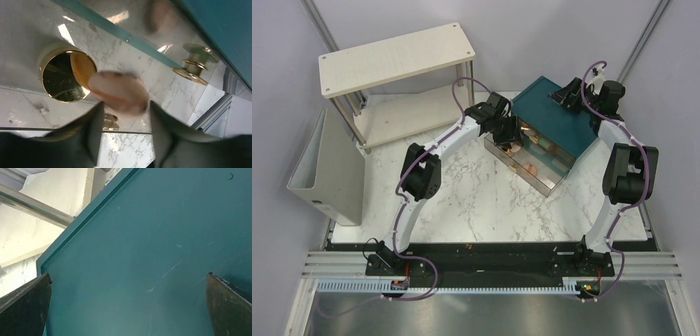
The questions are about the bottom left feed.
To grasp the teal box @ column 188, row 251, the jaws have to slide right.
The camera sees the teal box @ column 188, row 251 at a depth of 17.3 centimetres.
